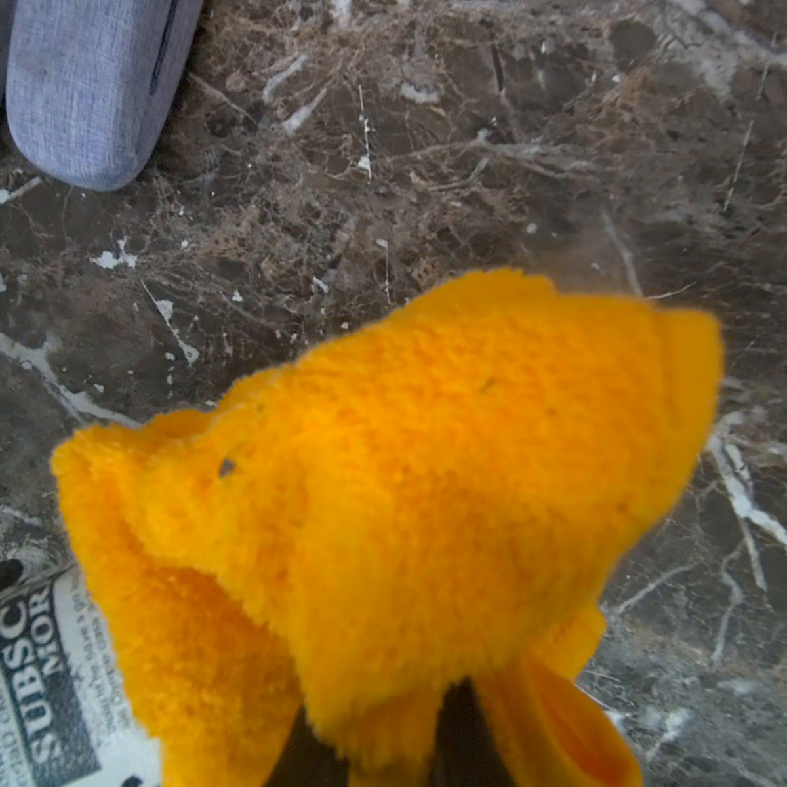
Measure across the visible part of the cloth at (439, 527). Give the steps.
Physical size ≈ 10.9 cm
Edges: (66, 527), (652, 527)
Size in the image = 652 − 66 = 586 px
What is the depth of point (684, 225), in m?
0.170
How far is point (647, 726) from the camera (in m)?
0.193
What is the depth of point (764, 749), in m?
0.186
